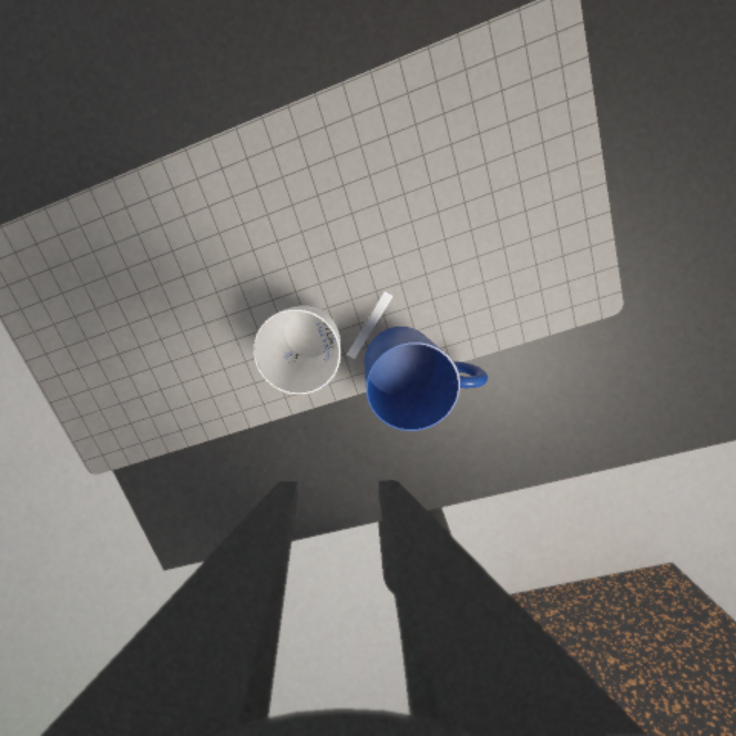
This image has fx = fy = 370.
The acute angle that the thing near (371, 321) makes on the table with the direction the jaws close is 59 degrees.
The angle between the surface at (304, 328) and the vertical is 90 degrees.
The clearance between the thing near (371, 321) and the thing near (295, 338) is 1.7 cm.
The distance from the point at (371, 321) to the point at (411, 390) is 8.0 cm.
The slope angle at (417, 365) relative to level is 0 degrees.
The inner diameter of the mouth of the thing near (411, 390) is 7.0 cm.
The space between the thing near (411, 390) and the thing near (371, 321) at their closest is 0.5 cm.
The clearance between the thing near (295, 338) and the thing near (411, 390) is 2.5 cm.
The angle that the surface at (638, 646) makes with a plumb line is 0 degrees.
